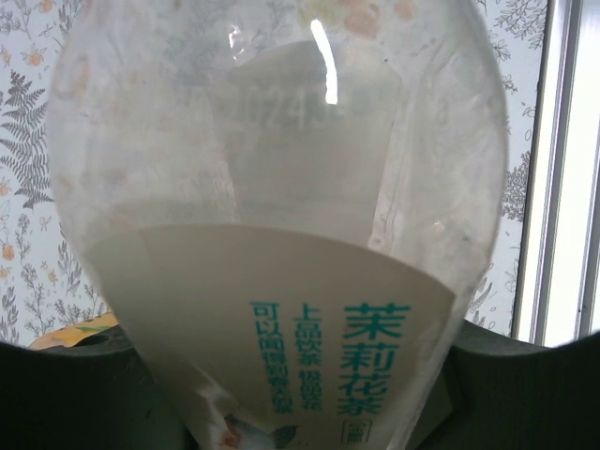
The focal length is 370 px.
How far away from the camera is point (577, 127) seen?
0.892 feet

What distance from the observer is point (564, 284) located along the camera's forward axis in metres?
0.28

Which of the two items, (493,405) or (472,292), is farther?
(472,292)

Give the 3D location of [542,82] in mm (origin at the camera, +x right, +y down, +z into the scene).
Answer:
(187, -109, 277)

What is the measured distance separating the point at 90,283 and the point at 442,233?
365mm

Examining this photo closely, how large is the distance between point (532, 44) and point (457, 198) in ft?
0.42

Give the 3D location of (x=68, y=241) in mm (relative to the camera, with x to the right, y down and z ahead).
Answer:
(-253, 17, 405)

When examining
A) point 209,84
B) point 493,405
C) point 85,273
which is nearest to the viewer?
point 493,405

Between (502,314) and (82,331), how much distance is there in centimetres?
29.8

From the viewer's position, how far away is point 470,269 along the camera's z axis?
0.956ft

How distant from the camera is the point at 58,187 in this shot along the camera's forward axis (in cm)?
40.4

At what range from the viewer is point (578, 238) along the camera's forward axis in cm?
27.5

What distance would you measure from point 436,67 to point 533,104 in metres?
0.08

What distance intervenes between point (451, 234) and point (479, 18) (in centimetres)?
17.2

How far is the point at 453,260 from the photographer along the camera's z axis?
0.29 m

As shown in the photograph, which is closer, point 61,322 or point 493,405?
point 493,405

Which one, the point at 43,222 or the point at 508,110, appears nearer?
the point at 508,110

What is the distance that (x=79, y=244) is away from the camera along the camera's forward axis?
0.40 m

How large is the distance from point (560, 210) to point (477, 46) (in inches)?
5.60

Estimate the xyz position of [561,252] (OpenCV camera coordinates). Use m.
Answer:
(0.203, 0.021, 0.279)

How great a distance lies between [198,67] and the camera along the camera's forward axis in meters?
0.26

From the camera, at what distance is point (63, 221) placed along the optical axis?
0.41 meters

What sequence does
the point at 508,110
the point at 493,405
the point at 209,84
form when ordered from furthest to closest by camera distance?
the point at 508,110
the point at 209,84
the point at 493,405
